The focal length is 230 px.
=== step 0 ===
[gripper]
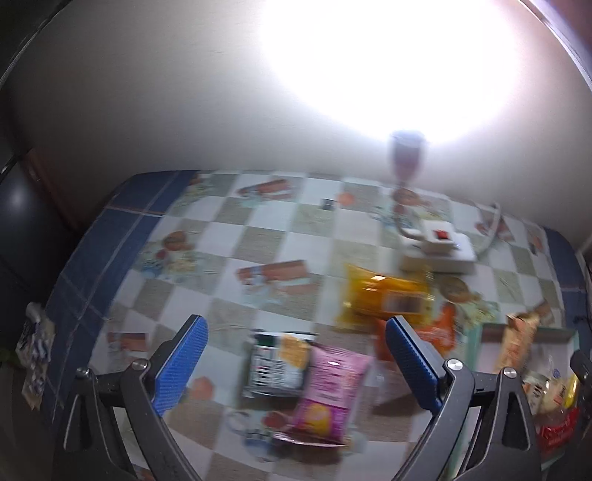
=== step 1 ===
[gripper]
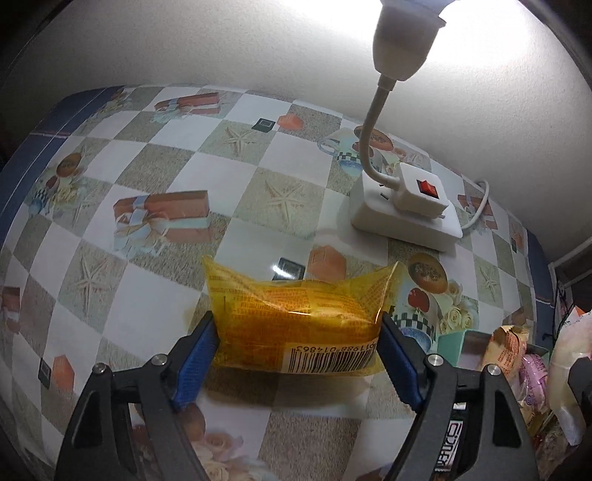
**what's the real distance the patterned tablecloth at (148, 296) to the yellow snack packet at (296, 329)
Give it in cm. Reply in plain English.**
The 3D distance between the patterned tablecloth at (148, 296) and the yellow snack packet at (296, 329) comes to 11.0 centimeters.

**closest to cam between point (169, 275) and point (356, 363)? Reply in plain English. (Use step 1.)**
Between point (169, 275) and point (356, 363), the lens is nearest to point (356, 363).

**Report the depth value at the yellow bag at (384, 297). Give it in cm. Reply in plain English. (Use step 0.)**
Along the camera's viewing axis, the yellow bag at (384, 297) is 21.4 centimeters out.

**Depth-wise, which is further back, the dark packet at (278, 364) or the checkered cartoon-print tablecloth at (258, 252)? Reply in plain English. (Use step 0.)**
Checking the dark packet at (278, 364) against the checkered cartoon-print tablecloth at (258, 252), the farther from the camera turns out to be the checkered cartoon-print tablecloth.

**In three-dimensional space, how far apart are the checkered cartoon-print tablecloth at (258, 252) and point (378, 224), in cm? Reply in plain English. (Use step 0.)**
In the real scene, the checkered cartoon-print tablecloth at (258, 252) and point (378, 224) are separated by 17.9 centimeters, point to point.

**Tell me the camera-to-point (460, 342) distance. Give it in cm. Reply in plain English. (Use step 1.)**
The z-distance from the camera to point (460, 342) is 13.0 centimeters.

